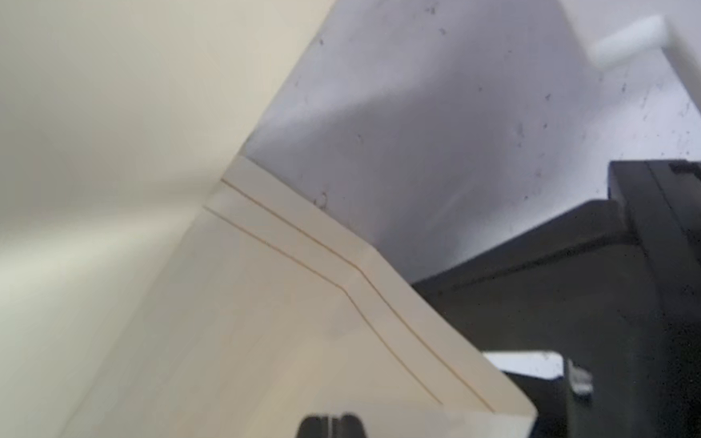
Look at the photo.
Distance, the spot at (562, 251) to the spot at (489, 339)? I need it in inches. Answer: 1.0 in.
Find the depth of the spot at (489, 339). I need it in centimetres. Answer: 13.0 cm.
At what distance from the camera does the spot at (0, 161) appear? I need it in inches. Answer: 3.7 in.
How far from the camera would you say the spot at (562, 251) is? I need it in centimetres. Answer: 12.8 cm.
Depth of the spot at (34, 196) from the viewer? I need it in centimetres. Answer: 9.9 cm.
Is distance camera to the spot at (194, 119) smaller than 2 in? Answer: No.
